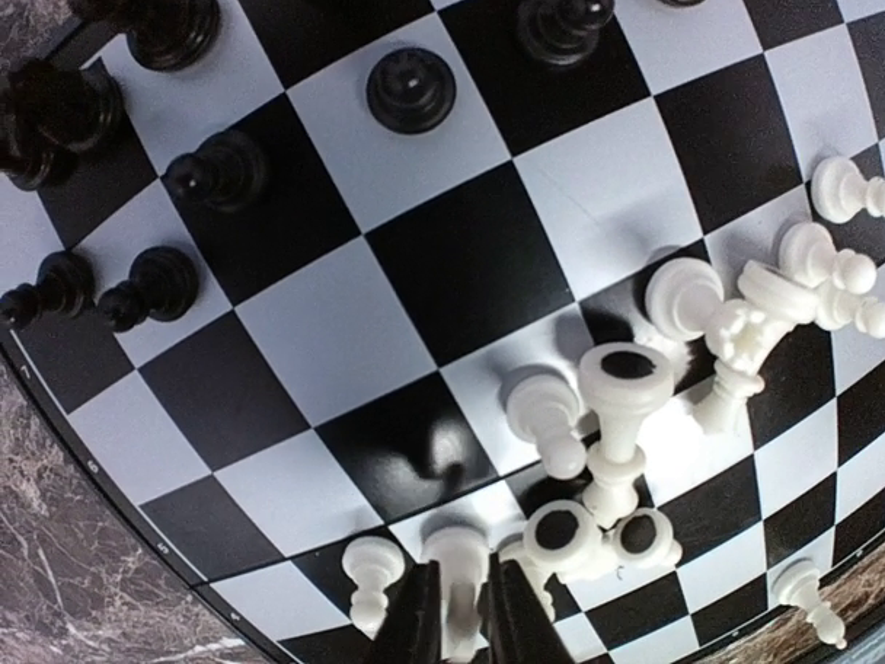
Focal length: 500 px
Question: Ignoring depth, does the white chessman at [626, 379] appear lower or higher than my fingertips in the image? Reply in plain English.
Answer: The white chessman at [626, 379] is higher in the image.

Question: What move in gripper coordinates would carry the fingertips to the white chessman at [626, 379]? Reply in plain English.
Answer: You'd move 30 mm right, 40 mm up and 15 mm forward.

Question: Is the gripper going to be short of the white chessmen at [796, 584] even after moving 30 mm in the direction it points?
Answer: No

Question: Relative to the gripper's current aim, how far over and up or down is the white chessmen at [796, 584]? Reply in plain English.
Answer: Jog 121 mm right and 55 mm down.

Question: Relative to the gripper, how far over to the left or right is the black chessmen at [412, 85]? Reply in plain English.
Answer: Should be 8 mm left.

